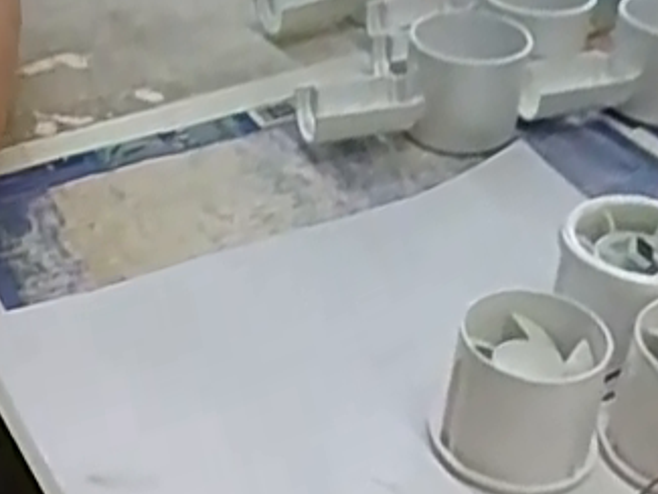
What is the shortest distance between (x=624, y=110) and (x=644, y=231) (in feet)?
0.58

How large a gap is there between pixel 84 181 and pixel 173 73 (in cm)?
12.5

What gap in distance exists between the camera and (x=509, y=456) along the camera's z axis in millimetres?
417

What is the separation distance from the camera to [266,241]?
0.52 metres

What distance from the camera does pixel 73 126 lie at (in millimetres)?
595

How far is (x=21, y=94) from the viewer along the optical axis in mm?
642

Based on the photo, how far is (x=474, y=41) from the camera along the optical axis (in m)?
0.62

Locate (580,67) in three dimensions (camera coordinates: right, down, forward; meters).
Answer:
(0.127, -0.093, 0.626)

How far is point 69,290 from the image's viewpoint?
0.49 m

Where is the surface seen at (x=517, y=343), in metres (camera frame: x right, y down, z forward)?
(0.065, 0.034, 0.423)

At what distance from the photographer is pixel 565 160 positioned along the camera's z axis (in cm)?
60.6

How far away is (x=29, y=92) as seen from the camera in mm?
645

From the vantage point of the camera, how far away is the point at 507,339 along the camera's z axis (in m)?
0.43

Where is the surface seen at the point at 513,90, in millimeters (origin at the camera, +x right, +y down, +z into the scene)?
(90, -79, 603)
